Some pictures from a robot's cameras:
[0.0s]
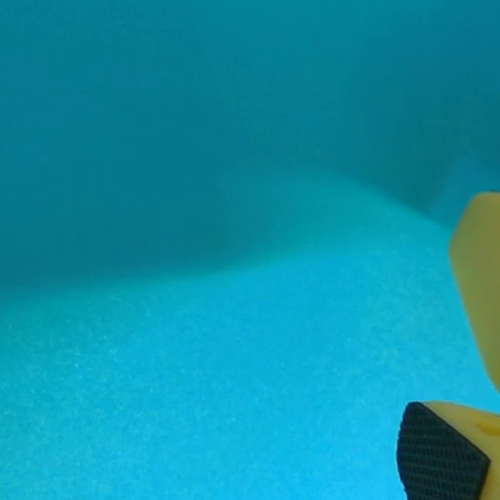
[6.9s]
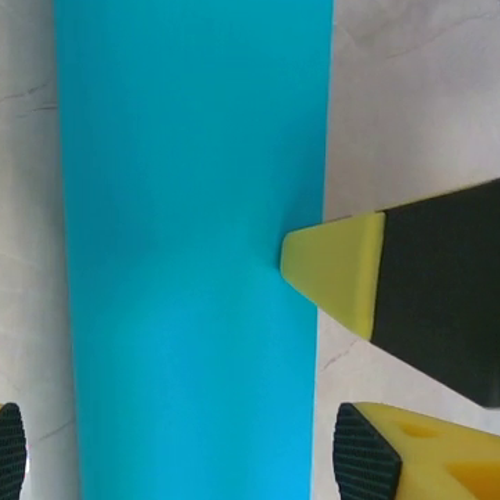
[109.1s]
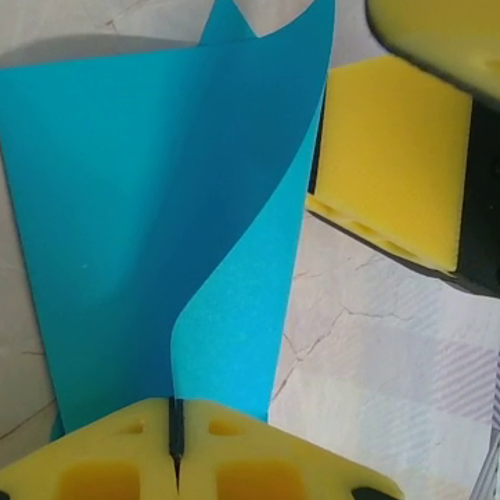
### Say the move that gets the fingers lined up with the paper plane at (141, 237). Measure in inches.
left by 0.2 inches / up by 1.3 inches

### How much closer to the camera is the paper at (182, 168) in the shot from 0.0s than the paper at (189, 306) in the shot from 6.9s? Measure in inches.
2.3 inches

